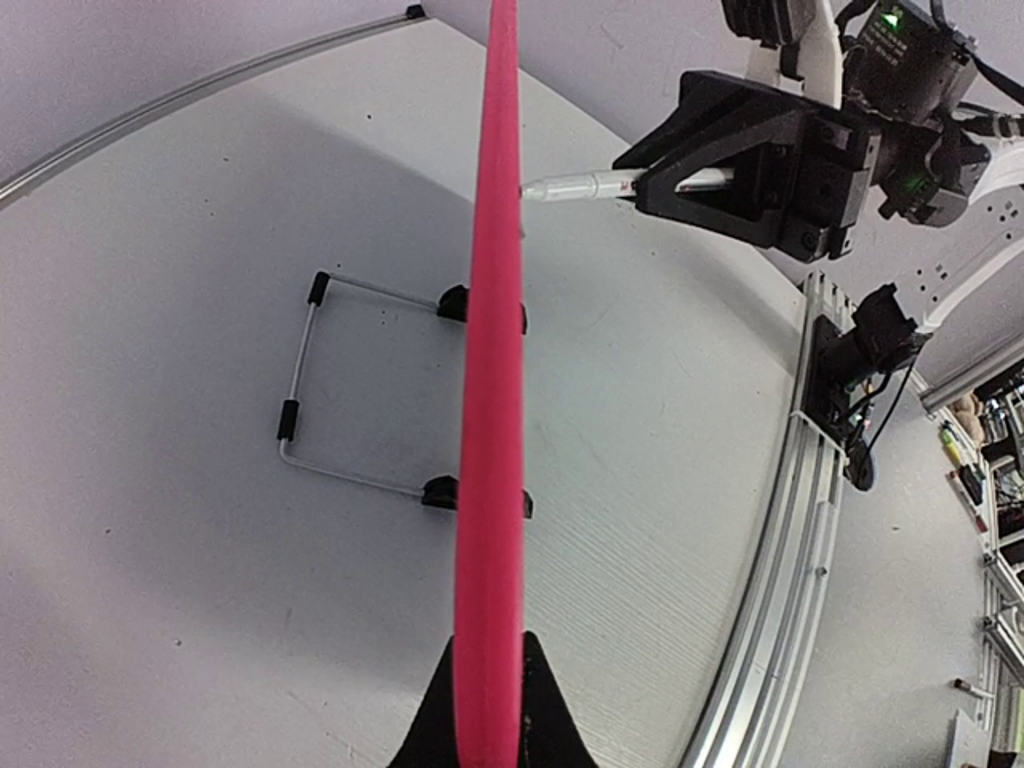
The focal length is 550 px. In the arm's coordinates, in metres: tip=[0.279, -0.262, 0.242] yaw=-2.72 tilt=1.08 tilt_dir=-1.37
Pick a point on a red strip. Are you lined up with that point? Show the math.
Red strip: at (488, 548)
Where the gripper would land, going straight down: (348, 674)
Offset right in the picture ≈ -0.022 m (measured parallel to the ground, though from here the point appears right of the landing spot)
Offset up in the picture ≈ 0.004 m
Picture right, in the arm's axes = (cos(yaw), sin(yaw)) = (cos(-2.72), sin(-2.72)) = (-0.912, -0.409)
Picture up, in the arm's axes = (-sin(yaw), cos(yaw)) = (0.409, -0.912)
Move = offset right × picture right + offset up × picture up = -0.022 × (-0.912, -0.409) + 0.004 × (0.409, -0.912) = (0.022, 0.005) m
New position = tip + move = (0.279, -0.262) + (0.022, 0.005) = (0.301, -0.257) m
Distance to move = √(0.022² + 0.005²) = 0.023 m
Lined up (within 0.02 m)? 0.023 ≥ 0.02, so no
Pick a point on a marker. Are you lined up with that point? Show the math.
Marker: at (602, 184)
Where the gripper would land, going straight down: (348, 674)
Offset right in the picture ≈ 0.035 m
Offset up in the picture ≈ 0.144 m
Picture right, in the arm's axes = (cos(yaw), sin(yaw)) = (cos(-2.72), sin(-2.72)) = (-0.912, -0.409)
Picture up, in the arm's axes = (-sin(yaw), cos(yaw)) = (0.409, -0.912)
Move = offset right × picture right + offset up × picture up = 0.035 × (-0.912, -0.409) + 0.144 × (0.409, -0.912) = (0.027, -0.146) m
New position = tip + move = (0.279, -0.262) + (0.027, -0.146) = (0.306, -0.408) m
Distance to move = √(0.027² + (-0.146)²) = 0.148 m
Lined up (within 0.02 m)? 0.148 ≥ 0.02, so no
